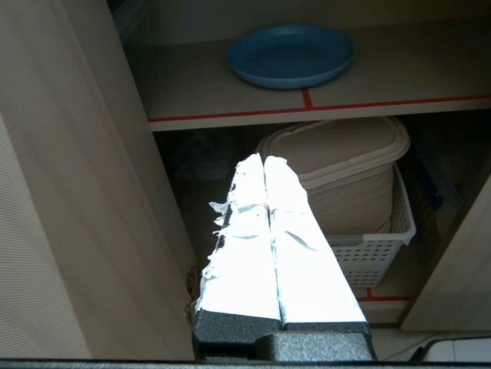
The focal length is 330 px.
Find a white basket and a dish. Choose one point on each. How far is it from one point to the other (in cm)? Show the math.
White basket: pixel (367, 251), depth: about 57.1 cm
Dish: pixel (291, 55), depth: about 54.4 cm
Gap across the image: about 35.4 cm
Depth gap = 57.1 - 54.4 = 2.7 cm
Total distance = sqrt(gap across the image^2 + depth gap^2) = sqrt(35.4^2 + 2.7^2) = 35.5 cm
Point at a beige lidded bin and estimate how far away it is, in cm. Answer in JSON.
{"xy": [342, 168], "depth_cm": 49.0}
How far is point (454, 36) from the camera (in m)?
0.52
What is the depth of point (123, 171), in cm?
35.1
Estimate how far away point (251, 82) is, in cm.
48.5
